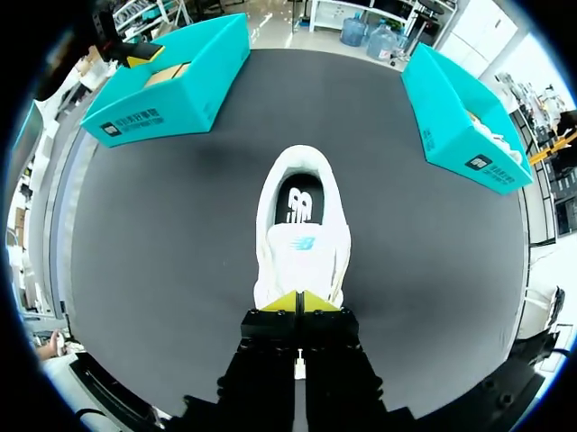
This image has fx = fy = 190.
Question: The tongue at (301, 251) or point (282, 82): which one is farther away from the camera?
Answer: point (282, 82)

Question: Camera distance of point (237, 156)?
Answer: 28.6 cm

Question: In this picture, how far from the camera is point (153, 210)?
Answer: 26.2 cm

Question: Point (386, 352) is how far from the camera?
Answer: 24.0 cm

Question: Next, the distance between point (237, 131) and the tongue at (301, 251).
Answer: 25.4 cm

